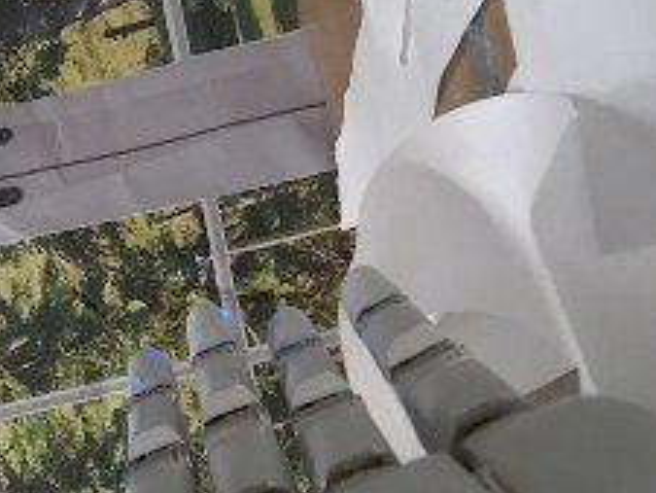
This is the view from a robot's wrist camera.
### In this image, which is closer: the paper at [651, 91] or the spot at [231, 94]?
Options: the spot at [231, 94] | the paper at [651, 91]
the paper at [651, 91]

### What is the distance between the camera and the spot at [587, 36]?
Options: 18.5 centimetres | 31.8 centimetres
18.5 centimetres

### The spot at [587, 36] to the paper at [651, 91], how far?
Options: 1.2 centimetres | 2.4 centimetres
2.4 centimetres

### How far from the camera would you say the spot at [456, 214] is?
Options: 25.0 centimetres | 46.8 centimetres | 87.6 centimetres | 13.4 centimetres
25.0 centimetres

